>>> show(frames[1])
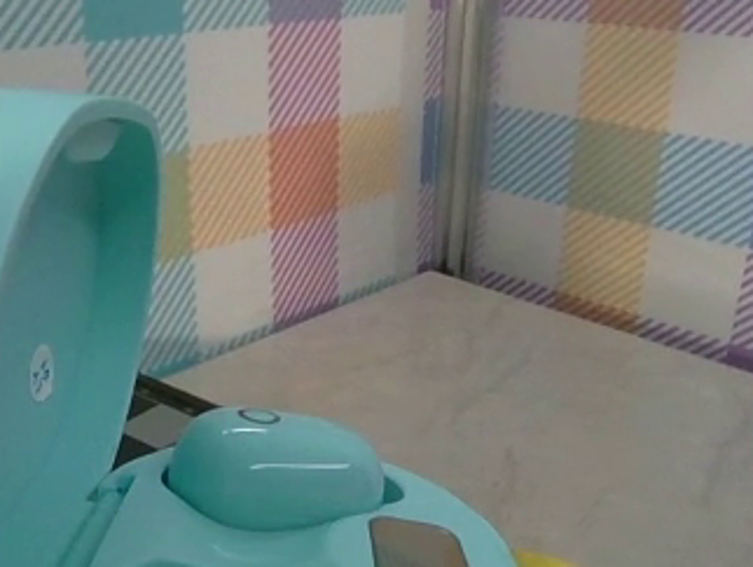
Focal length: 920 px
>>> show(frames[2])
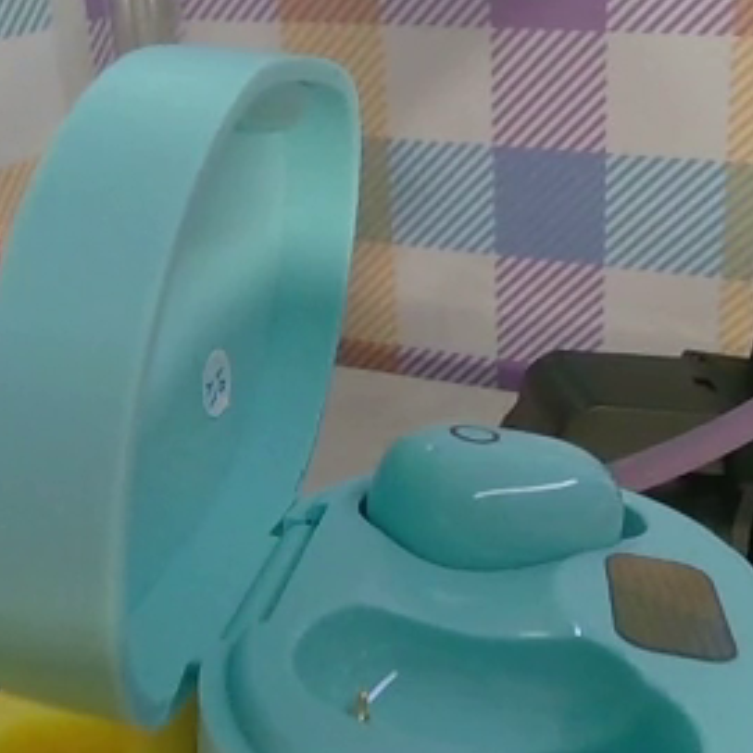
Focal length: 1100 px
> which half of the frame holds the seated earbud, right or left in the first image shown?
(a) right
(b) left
(b)
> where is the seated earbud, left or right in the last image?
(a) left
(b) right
(b)
